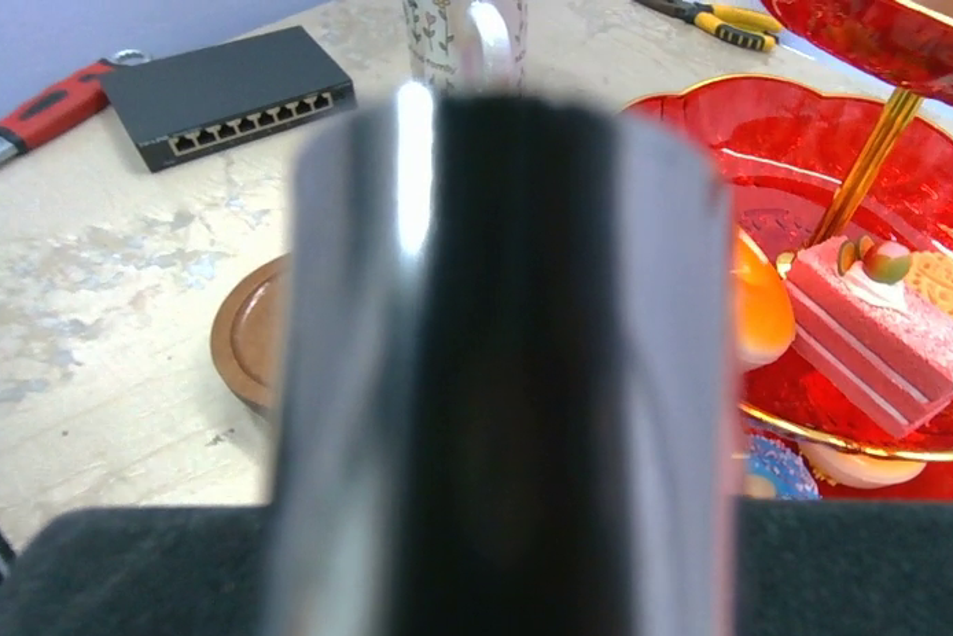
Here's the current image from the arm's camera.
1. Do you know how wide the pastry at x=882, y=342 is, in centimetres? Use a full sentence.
The span of the pastry at x=882, y=342 from edge to edge is 4.0 centimetres.
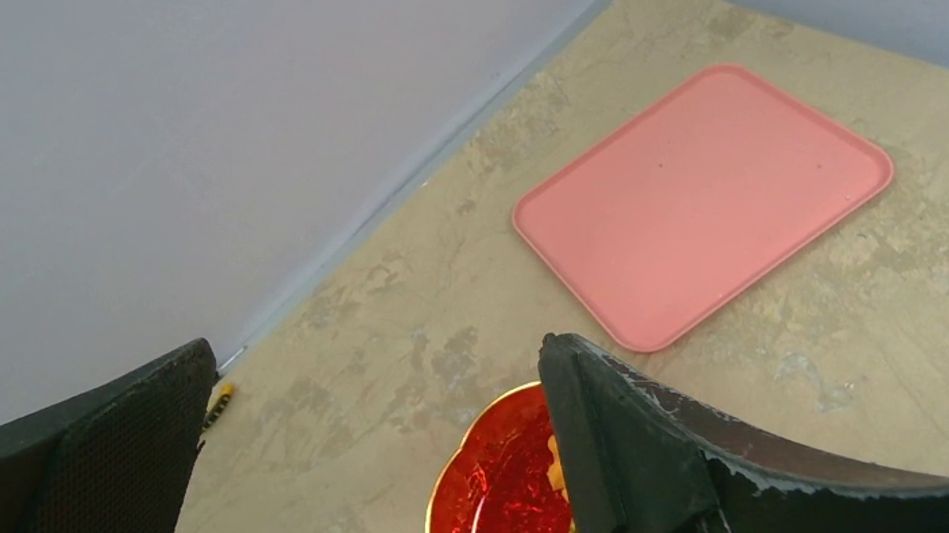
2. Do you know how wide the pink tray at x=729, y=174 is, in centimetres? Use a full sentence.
The span of the pink tray at x=729, y=174 from edge to edge is 30.8 centimetres.
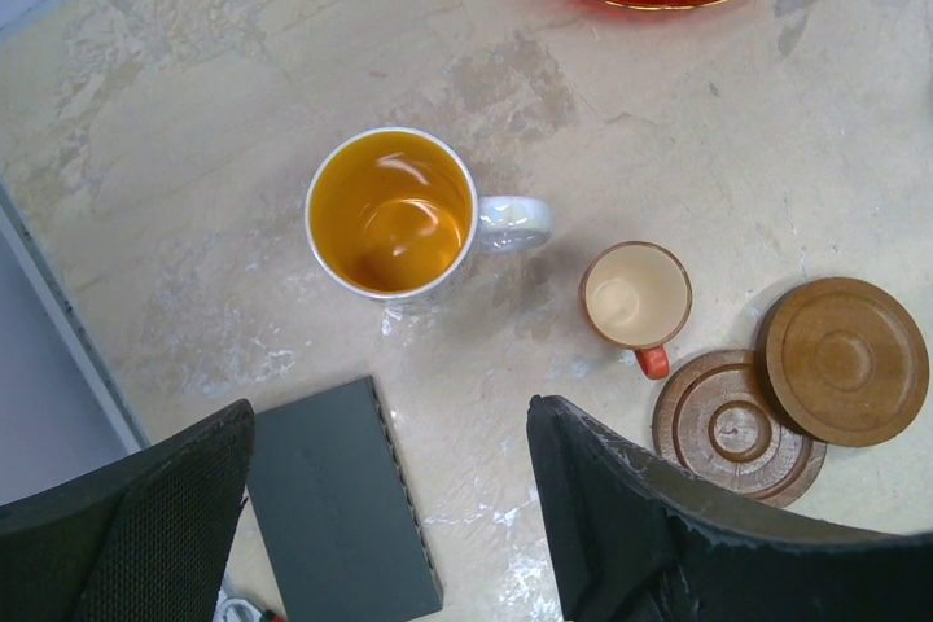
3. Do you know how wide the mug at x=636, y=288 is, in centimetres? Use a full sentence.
The span of the mug at x=636, y=288 from edge to edge is 6.4 centimetres.
